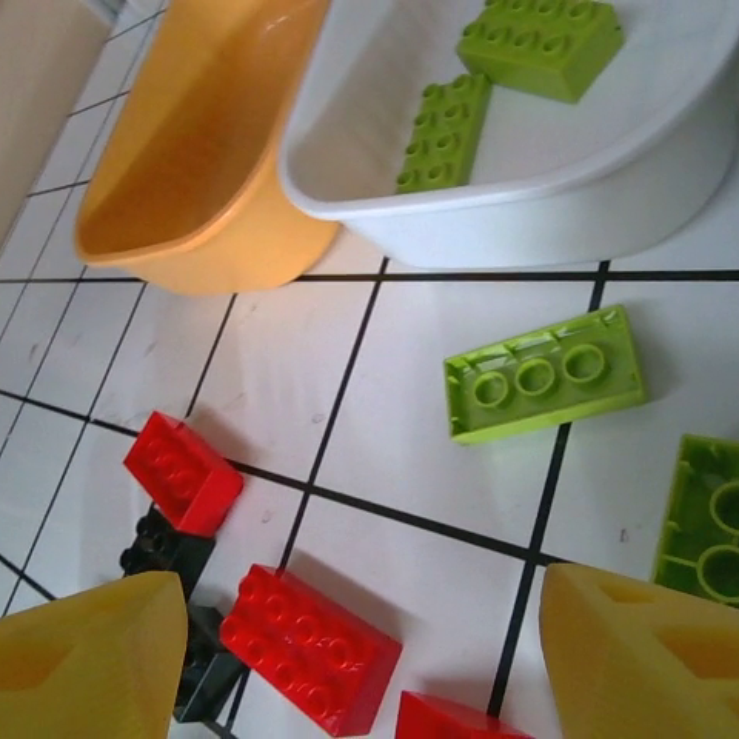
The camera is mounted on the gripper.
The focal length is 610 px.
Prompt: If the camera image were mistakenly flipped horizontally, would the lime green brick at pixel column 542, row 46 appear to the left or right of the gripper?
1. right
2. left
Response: 2

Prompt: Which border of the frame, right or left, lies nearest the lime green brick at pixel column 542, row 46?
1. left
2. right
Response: 2

